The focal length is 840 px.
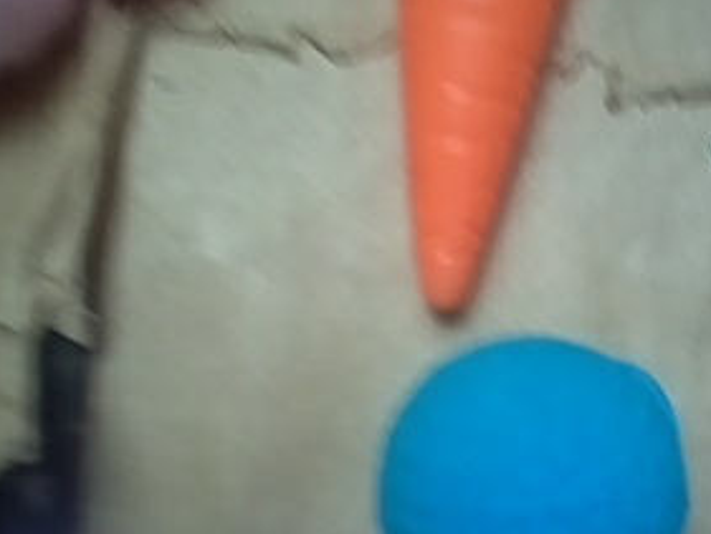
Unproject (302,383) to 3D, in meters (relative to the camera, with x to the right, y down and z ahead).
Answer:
(-0.008, 0.018, 0.128)

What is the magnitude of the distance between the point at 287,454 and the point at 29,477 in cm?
3.6

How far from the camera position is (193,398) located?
129mm

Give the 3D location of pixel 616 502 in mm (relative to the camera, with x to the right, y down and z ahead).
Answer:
(30, 27, 92)

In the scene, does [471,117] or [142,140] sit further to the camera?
[142,140]

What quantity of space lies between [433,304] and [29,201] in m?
0.06

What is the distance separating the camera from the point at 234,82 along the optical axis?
13.5cm

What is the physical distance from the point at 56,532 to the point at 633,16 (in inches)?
4.63

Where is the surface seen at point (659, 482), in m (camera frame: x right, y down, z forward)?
(0.036, 0.026, 0.095)

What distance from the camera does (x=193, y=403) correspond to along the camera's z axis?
12.9cm

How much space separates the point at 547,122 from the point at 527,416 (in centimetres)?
5.3

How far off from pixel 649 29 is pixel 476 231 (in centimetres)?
4.5

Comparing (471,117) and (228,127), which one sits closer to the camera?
(471,117)

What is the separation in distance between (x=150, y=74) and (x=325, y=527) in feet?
0.24

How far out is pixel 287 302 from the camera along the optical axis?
13.0 cm

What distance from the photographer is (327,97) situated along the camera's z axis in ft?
0.44

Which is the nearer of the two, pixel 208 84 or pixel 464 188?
pixel 464 188

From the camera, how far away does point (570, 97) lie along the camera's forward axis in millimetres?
129

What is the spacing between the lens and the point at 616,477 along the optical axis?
0.09 metres

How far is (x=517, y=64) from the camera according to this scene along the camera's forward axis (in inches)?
4.55

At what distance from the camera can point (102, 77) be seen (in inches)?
5.16
